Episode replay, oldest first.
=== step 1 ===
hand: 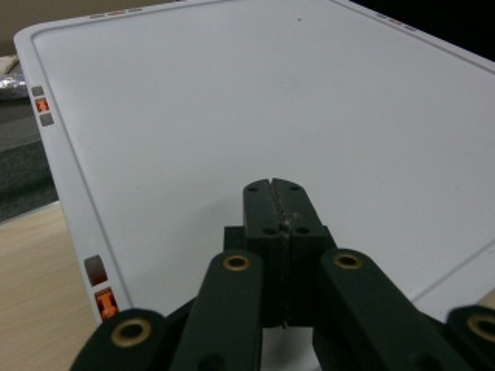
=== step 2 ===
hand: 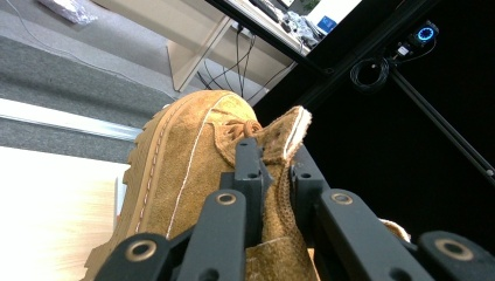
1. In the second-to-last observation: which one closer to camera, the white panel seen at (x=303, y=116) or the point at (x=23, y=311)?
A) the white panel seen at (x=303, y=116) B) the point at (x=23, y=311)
A
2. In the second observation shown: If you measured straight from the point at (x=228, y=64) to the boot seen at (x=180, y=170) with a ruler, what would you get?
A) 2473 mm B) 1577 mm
B
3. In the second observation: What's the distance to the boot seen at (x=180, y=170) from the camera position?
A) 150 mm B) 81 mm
A
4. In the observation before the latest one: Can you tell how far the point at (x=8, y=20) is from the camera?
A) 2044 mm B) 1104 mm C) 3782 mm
B
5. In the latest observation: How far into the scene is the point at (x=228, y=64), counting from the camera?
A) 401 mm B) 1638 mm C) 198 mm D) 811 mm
B
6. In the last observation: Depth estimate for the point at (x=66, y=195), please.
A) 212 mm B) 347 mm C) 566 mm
B
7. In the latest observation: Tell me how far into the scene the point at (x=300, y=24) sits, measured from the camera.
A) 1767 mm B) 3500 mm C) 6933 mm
A
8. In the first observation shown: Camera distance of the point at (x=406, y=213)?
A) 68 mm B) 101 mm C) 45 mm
B
